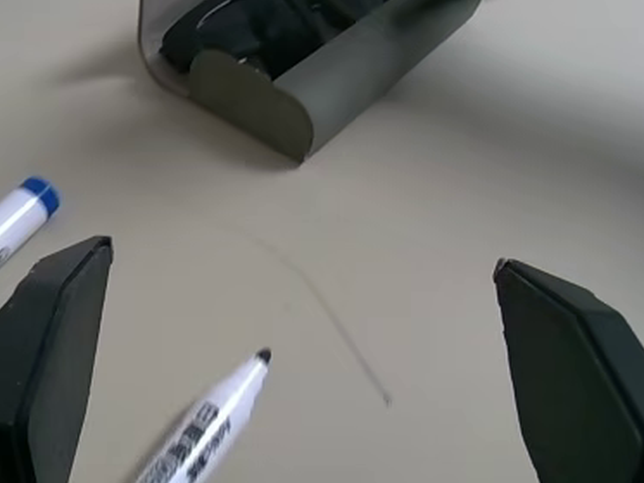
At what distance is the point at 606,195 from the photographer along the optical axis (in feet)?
0.905

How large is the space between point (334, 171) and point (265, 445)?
0.378 feet

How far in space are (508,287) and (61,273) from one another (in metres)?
0.076

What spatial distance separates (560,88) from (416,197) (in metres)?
0.113

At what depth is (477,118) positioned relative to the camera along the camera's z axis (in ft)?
0.974

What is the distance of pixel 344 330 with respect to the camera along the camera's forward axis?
0.208m

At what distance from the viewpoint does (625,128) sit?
0.310 m

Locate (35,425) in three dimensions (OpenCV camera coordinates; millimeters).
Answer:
(-35, 22, 79)

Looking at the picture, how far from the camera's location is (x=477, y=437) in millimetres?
192

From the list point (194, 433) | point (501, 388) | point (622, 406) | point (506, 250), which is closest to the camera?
point (622, 406)

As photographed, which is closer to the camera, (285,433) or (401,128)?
(285,433)

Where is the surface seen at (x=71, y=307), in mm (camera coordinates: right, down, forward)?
(-38, 10, 99)

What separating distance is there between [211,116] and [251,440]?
0.454 ft

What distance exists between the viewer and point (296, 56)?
278 millimetres

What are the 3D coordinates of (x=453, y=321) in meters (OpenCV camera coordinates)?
(0.040, 0.025, 0.218)

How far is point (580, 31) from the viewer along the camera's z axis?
365 mm

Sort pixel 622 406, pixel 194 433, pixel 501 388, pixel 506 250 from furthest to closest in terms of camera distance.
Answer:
pixel 506 250 > pixel 501 388 > pixel 194 433 > pixel 622 406

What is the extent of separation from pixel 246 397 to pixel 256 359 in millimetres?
14

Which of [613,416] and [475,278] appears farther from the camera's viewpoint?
[475,278]

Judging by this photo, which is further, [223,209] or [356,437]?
[223,209]

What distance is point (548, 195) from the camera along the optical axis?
0.270 meters

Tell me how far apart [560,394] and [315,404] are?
9.6 centimetres

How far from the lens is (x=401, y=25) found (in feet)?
0.951
